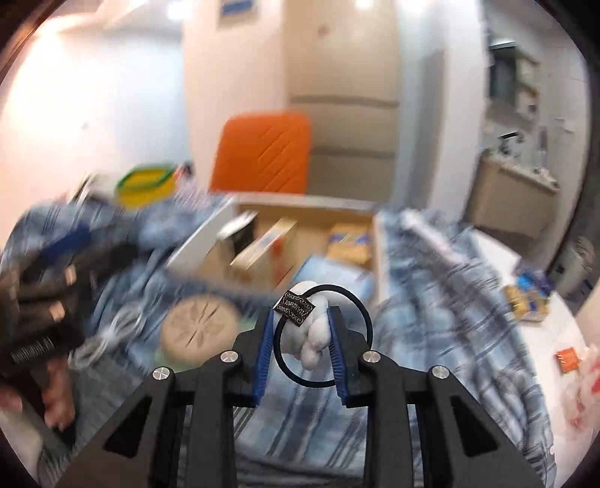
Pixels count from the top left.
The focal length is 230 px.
From the lens, the spot at pixel (425,112) is about 104.8 cm away.
The image puts the spot at pixel (161,95) at a depth of 212.7 cm.
The direct distance between the spot at pixel (172,90) and the spot at pixel (425,112) works out to 314.6 cm.
The spot at pixel (192,360) lies at roughly 16.5 cm from the camera.
